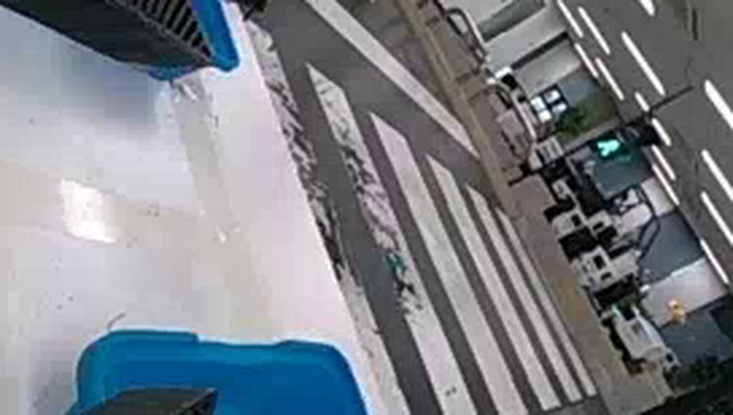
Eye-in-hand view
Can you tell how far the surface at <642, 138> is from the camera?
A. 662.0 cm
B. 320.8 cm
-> A.
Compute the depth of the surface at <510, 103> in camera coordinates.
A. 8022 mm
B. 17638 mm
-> A.
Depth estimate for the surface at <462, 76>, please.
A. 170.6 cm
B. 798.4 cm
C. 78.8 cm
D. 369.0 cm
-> B.
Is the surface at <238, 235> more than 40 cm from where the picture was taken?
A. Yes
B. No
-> A.
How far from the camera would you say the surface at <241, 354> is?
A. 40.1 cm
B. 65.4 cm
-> A.
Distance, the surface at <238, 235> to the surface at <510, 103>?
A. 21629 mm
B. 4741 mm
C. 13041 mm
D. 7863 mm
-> D.
